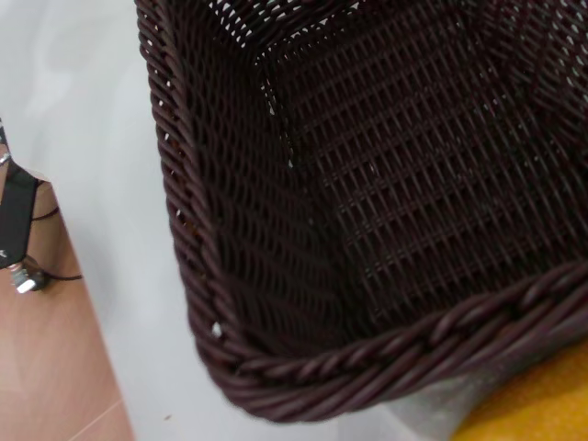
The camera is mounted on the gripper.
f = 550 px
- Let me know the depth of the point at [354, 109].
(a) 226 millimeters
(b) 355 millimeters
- b
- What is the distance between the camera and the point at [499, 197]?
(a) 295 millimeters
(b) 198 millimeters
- a
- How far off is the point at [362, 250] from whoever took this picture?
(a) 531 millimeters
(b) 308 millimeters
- b
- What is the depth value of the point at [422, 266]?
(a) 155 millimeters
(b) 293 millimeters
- b
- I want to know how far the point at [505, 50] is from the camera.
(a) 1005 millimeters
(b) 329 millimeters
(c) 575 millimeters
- b
